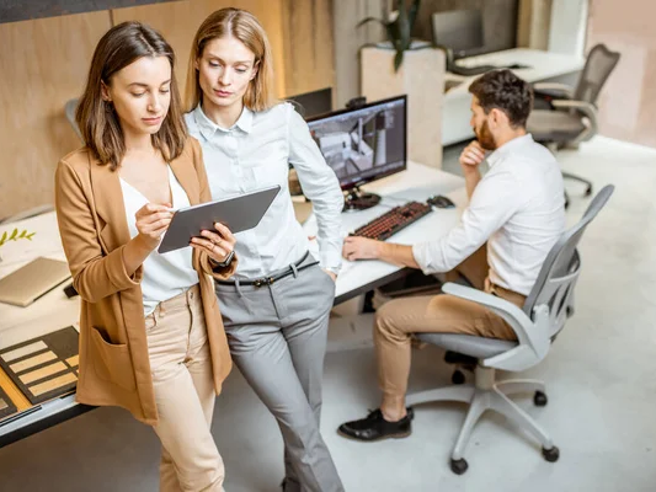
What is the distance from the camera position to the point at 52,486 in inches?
103

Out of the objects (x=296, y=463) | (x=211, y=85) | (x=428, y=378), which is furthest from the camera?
(x=428, y=378)

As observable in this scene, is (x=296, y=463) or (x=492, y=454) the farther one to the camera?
(x=492, y=454)

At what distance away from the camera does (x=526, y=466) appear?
2.65 m

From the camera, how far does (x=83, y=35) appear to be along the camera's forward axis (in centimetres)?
427

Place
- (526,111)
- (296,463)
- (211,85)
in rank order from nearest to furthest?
(211,85)
(296,463)
(526,111)

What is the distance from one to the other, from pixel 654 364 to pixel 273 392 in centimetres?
185

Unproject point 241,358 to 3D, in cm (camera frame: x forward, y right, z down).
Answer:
(206, -23, 30)

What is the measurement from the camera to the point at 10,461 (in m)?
2.72

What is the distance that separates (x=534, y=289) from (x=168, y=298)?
1.20 meters

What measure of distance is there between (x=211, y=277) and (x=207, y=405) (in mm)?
366

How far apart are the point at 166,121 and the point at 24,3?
55 cm

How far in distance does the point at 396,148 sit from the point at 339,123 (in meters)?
0.38

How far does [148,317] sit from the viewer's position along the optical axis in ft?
5.86

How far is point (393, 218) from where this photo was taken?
9.60 feet

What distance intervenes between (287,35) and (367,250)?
1818 mm

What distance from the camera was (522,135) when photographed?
257 centimetres

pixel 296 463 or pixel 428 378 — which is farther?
pixel 428 378

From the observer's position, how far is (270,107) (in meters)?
1.99

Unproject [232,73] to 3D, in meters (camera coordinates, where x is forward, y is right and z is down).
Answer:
(1.83, -0.23, -0.41)

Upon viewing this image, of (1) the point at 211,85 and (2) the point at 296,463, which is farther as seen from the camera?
(2) the point at 296,463

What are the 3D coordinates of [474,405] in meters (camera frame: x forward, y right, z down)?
(2.76, 0.52, 0.57)

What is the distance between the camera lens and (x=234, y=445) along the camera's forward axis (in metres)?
2.77
